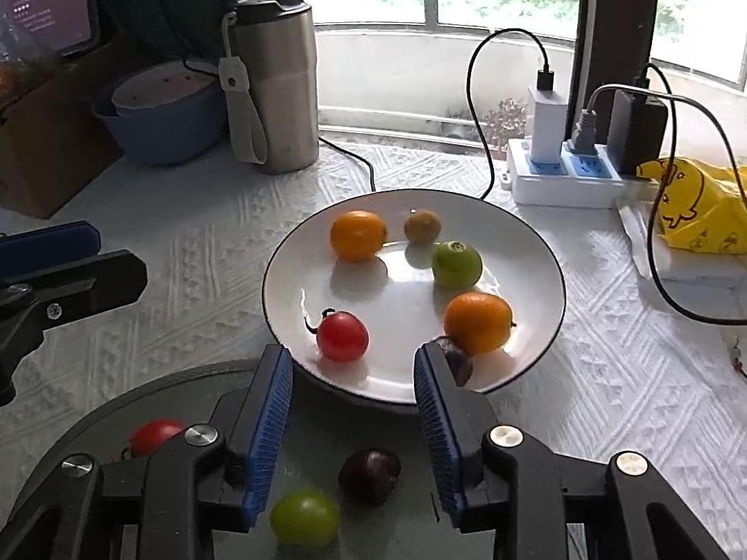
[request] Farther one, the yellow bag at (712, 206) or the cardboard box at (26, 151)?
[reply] cardboard box
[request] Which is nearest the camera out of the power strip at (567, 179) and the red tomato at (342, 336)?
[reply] red tomato
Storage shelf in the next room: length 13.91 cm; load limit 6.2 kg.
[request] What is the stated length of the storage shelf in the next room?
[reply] The stated length of the storage shelf is 13.91 cm.
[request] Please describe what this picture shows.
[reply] The picture shows a dark gripper with blue pads in front of a white plate of small, colourful fruits, with a metal tumbler, a power strip and a yellow bag behind it near a window.
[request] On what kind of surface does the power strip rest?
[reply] It rests on a table covered with a white, textured tablecloth.
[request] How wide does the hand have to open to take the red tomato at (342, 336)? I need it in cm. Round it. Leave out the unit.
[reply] 3
